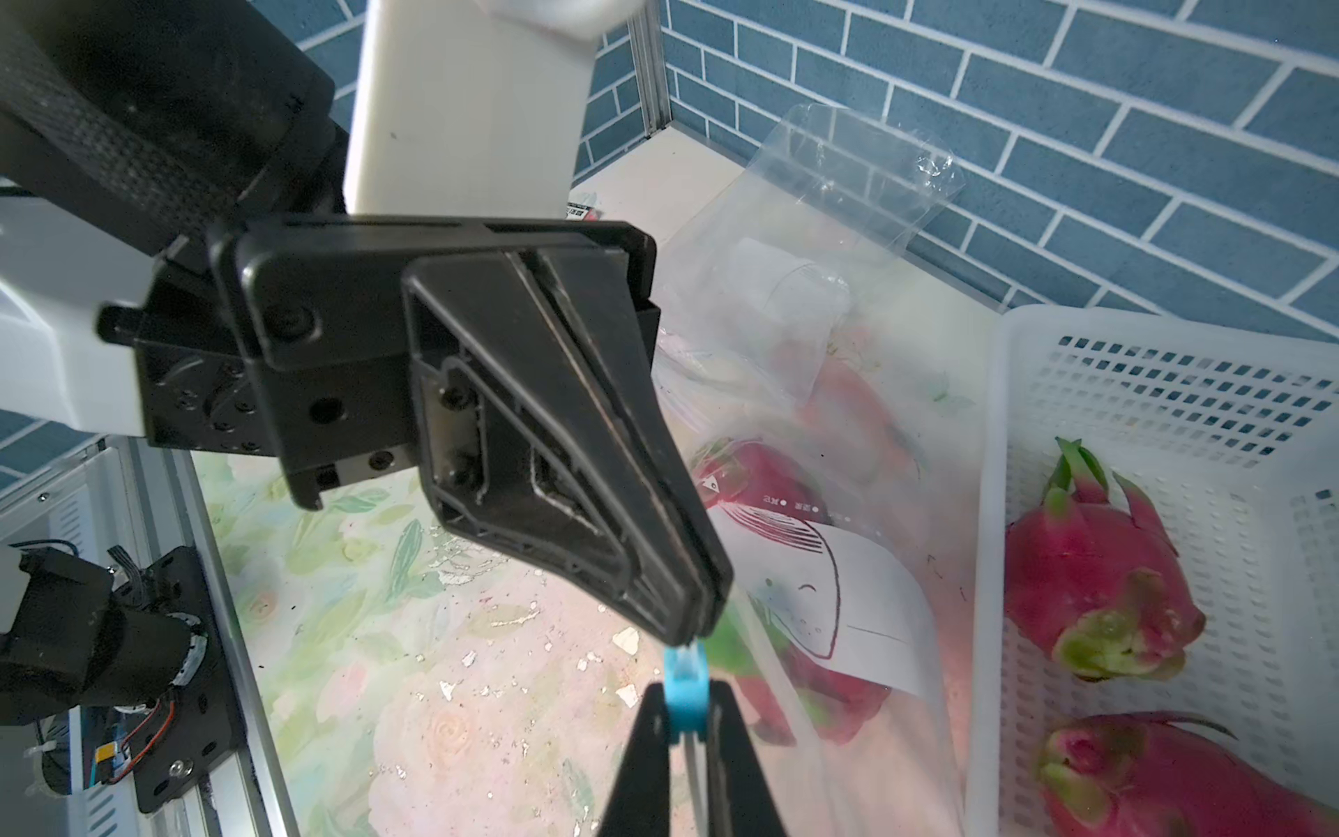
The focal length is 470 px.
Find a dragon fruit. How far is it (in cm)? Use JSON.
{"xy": [1099, 602], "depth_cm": 25.7}
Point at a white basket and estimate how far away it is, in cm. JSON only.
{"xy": [1201, 408], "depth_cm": 34.3}
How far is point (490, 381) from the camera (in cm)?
9.2
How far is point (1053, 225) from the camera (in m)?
0.418
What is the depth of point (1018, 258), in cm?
46.0
